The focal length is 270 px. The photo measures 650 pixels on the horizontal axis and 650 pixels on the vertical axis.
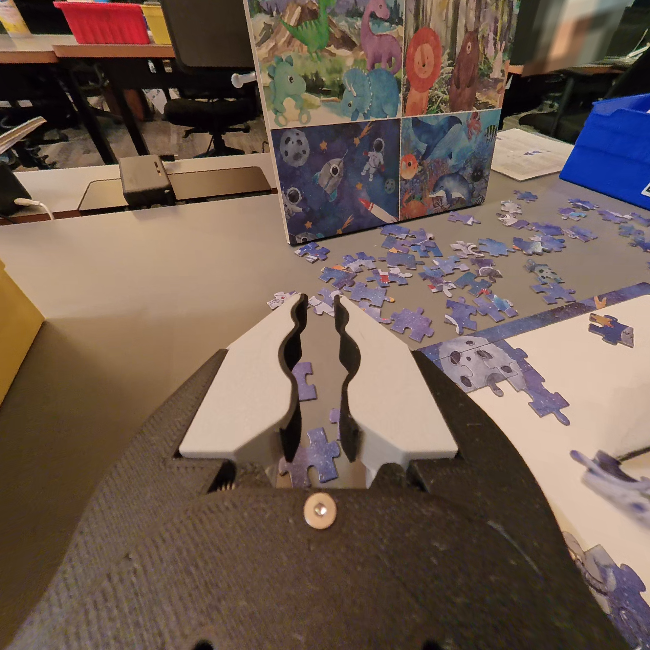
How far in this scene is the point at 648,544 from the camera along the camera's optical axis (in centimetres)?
14.3

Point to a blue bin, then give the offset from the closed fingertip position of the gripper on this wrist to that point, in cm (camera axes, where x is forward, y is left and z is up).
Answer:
(612, 154), offset (25.4, -42.8, 23.9)

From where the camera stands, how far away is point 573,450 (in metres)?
0.174

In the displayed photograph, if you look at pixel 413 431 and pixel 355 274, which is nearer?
pixel 413 431

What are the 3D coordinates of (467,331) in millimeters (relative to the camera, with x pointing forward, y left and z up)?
(239, -124, -6)

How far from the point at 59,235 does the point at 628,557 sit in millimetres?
544

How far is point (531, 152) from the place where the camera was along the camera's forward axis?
1.837 feet

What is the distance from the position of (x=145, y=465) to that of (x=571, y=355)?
0.955 ft

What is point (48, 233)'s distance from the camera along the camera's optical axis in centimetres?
31.9

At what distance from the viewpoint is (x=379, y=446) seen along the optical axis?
6.7 centimetres

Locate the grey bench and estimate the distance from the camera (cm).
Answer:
(141, 267), 28.3 cm

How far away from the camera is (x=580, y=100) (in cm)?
191.5

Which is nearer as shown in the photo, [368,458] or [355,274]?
[368,458]

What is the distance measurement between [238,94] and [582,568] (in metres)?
2.413

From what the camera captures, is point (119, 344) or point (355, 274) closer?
point (119, 344)

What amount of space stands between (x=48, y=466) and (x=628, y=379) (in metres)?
0.401

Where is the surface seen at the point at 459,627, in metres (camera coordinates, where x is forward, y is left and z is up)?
(0.038, -0.019, -0.042)

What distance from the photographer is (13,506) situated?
0.147m

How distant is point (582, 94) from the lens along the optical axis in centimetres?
187.7
